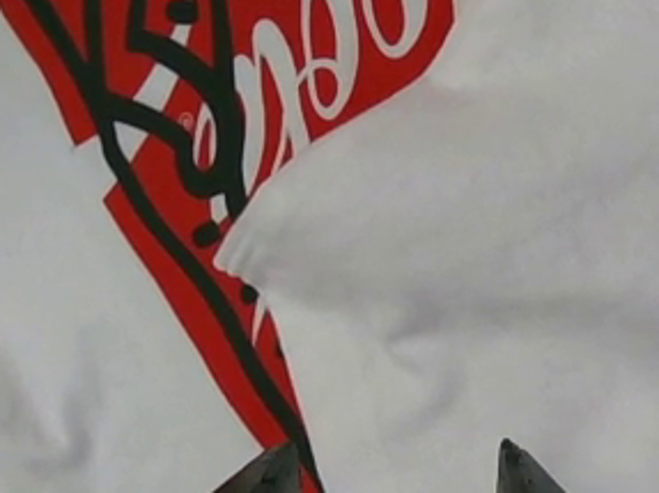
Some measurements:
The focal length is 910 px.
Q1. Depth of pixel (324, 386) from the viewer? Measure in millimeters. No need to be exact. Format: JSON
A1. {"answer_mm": 249}

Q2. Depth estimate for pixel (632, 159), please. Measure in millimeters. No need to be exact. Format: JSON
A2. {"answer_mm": 192}

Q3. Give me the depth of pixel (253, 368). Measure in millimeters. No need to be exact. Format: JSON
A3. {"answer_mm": 264}

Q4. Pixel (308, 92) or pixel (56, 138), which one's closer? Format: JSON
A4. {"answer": "pixel (308, 92)"}

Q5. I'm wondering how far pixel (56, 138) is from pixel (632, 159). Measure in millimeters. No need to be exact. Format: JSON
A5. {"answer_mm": 186}

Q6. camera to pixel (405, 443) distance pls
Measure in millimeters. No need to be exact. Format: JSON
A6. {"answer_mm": 235}

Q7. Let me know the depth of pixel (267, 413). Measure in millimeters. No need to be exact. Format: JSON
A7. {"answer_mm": 263}

